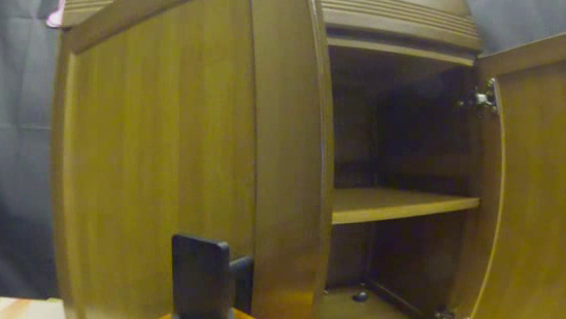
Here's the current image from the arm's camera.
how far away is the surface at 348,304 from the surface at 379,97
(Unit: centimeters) 53.7 centimeters
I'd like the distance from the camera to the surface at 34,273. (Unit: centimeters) 71.4 centimeters
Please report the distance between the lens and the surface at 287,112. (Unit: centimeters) 16.0 centimeters
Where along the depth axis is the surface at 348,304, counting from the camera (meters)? 0.684 meters
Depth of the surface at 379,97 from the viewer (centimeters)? 75.5 centimeters
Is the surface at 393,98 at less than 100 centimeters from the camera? yes
